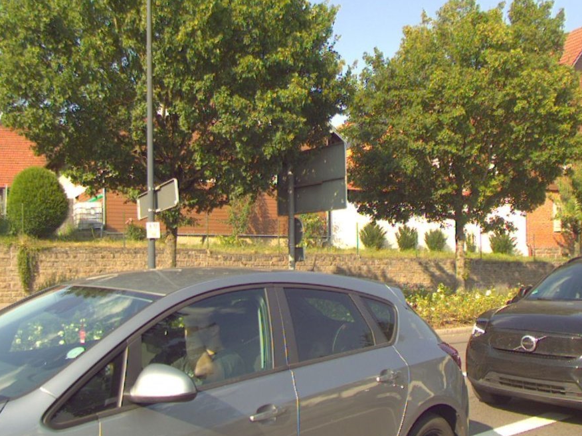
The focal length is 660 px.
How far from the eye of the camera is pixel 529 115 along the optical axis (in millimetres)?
17481

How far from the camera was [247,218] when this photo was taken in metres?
27.5

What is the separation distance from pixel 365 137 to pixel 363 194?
212 centimetres

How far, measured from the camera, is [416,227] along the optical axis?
32093mm

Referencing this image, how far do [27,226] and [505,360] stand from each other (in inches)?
749

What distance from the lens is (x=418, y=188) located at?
1870cm

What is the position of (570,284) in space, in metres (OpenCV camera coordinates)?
(3.51, 0.82, 8.60)

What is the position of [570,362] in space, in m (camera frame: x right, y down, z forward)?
(2.51, 1.26, 6.09)

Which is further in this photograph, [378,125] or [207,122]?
[378,125]

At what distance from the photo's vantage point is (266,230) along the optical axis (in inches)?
1130

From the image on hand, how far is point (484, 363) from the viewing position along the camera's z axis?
259 inches

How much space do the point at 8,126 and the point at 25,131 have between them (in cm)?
112

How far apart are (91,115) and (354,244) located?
1929cm

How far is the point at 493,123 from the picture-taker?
2220cm

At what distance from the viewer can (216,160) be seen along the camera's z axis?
13341mm

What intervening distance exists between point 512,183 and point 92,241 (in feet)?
45.8

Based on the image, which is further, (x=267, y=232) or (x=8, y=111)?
(x=267, y=232)

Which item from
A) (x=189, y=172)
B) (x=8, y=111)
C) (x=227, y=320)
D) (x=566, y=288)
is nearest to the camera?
(x=227, y=320)

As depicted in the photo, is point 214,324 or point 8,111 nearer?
point 214,324

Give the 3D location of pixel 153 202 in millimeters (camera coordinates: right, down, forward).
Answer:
(-2248, -249, 10667)

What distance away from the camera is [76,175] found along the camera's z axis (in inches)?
528

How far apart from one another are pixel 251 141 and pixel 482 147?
9597 mm

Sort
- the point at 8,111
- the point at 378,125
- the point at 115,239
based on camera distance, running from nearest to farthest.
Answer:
the point at 8,111
the point at 378,125
the point at 115,239
